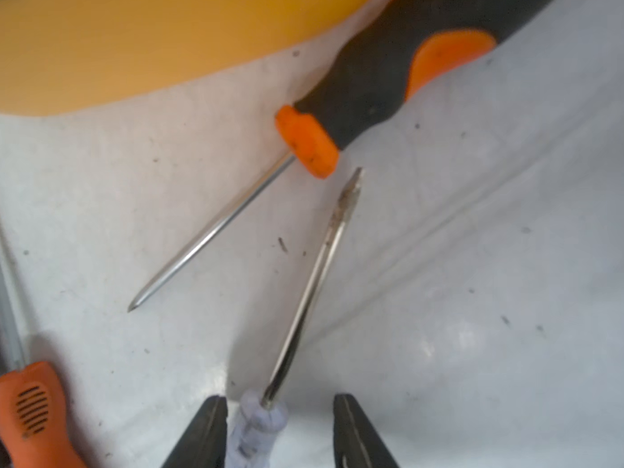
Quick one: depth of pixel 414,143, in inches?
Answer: Measured from the camera, pixel 414,143 is 3.3 inches away.
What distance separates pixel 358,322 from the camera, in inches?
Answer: Pixel 358,322 sits 3.6 inches from the camera.
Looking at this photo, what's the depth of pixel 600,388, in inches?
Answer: From the viewpoint of this photo, pixel 600,388 is 3.6 inches away.
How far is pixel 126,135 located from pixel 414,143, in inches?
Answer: The direct distance between pixel 126,135 and pixel 414,143 works out to 3.3 inches.
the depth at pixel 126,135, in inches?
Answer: The distance between the camera and pixel 126,135 comes out to 3.4 inches.
